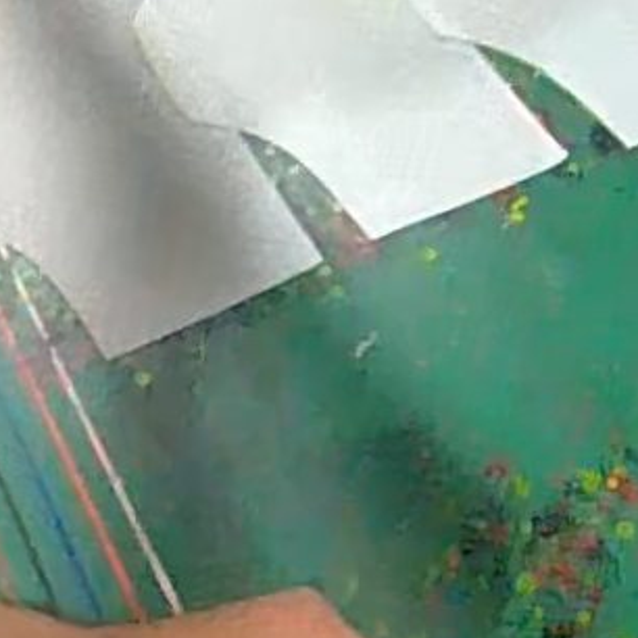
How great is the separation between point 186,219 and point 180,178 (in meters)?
0.025

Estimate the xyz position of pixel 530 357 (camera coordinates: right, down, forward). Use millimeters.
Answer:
(111, 20, 645)

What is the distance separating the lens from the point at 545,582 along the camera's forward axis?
57.6 cm

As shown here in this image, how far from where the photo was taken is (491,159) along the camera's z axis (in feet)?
2.339

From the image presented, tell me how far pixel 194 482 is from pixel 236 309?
96 mm

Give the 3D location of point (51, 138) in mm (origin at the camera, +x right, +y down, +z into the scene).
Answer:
(-155, -104, 729)

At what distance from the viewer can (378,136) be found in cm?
75.8

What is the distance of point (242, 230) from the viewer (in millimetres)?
698

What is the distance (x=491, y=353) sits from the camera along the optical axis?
25.51 inches

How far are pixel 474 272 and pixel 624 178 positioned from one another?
112 millimetres

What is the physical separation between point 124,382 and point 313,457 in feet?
0.343

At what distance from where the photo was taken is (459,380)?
63.7cm

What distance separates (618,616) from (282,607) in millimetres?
201

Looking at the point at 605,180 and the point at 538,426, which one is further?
the point at 605,180

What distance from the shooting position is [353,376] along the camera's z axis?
2.093 feet

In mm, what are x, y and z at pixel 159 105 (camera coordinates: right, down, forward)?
(-94, -126, 743)

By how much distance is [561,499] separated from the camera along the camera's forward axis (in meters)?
0.598

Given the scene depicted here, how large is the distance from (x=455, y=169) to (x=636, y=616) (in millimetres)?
276

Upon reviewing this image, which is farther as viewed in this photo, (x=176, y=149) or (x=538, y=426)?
(x=176, y=149)

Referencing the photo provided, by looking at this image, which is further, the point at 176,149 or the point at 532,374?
the point at 176,149

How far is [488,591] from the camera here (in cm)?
57.5
